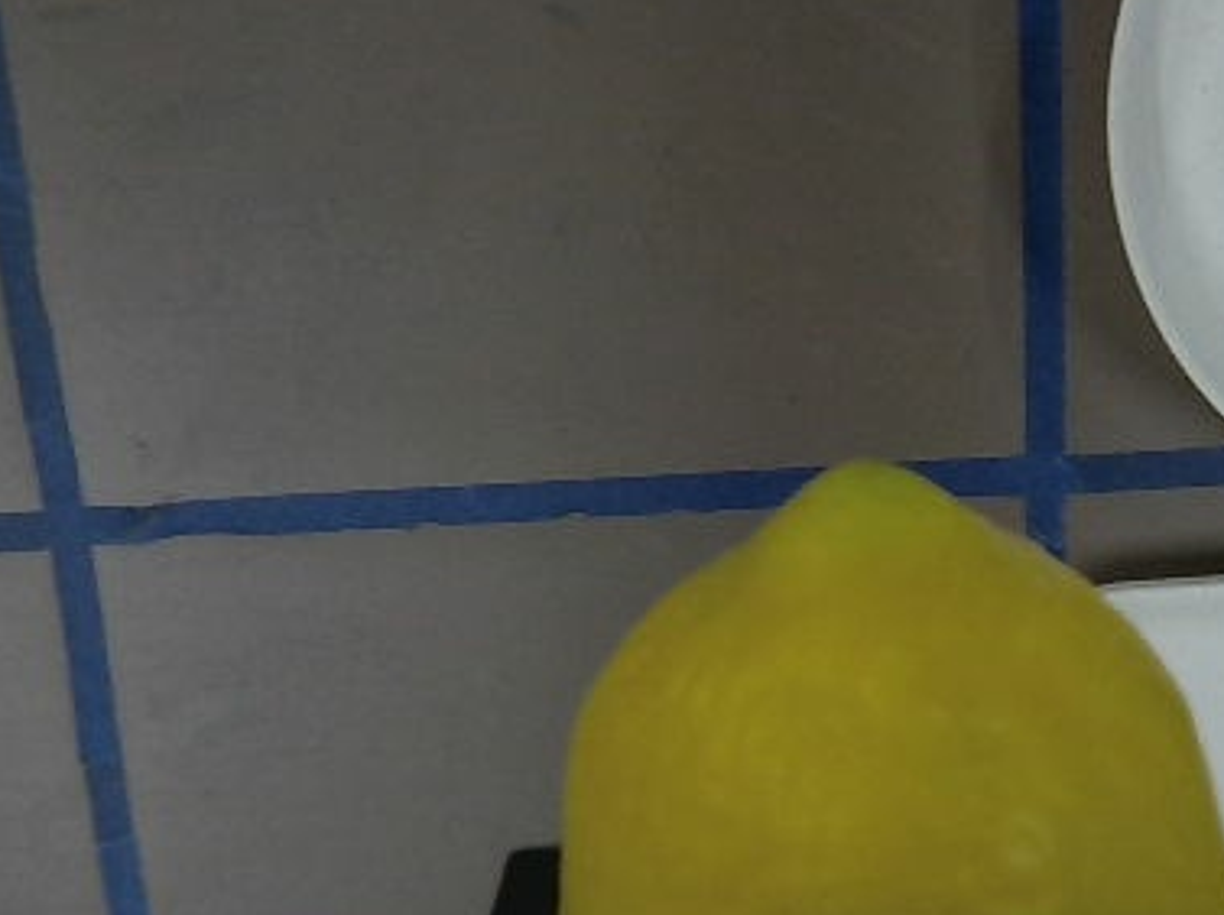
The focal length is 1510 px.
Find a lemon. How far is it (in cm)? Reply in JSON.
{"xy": [904, 884], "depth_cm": 10.8}
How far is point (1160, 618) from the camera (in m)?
0.375
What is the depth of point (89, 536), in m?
0.363
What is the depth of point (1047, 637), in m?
0.122
